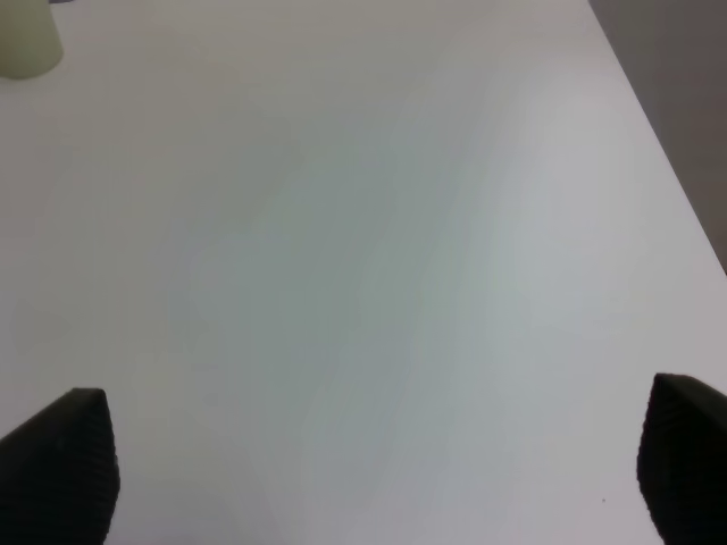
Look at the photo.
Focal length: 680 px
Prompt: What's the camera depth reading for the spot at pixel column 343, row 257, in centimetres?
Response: 42.1

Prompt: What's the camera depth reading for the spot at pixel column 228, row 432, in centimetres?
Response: 34.8

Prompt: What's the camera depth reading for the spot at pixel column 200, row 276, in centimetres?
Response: 41.0

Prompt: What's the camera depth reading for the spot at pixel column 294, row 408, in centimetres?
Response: 35.7

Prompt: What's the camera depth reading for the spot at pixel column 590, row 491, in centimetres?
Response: 33.5

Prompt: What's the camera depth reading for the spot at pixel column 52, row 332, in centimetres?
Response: 38.3

